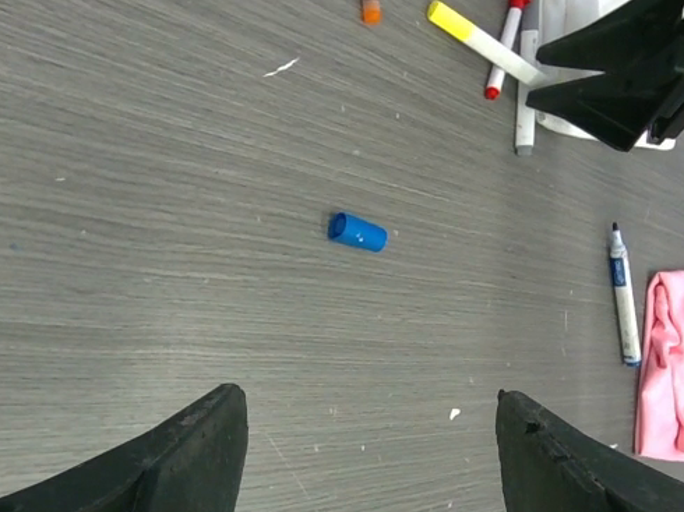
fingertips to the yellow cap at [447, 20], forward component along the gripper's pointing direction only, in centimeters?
Approx. 31.0 centimeters.
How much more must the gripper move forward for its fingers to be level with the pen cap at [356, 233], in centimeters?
Approx. 16.8 centimeters.
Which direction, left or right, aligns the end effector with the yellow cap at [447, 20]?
Right.
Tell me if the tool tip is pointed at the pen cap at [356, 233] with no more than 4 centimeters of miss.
No.
